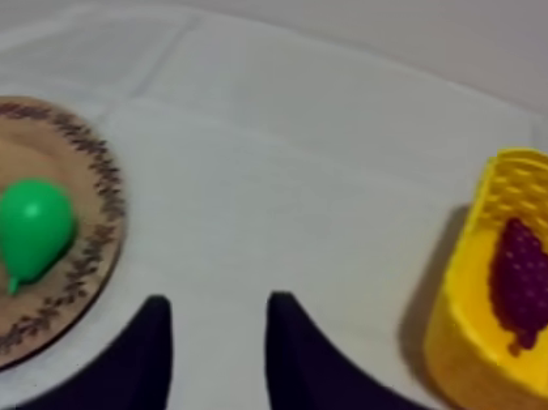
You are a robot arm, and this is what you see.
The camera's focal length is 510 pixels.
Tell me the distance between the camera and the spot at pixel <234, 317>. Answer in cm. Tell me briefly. About 38.1 centimetres from the camera.
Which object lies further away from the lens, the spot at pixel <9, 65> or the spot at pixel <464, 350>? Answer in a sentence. The spot at pixel <9, 65>, it's more distant.
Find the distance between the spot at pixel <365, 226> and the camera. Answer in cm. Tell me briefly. 45.3 centimetres from the camera.
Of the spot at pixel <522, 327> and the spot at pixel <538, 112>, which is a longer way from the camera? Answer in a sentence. The spot at pixel <538, 112> is farther.
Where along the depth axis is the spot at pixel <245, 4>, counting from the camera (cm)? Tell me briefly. 60.4 centimetres or so.
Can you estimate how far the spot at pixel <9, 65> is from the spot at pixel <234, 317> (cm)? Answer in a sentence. That's roughly 38.6 centimetres.
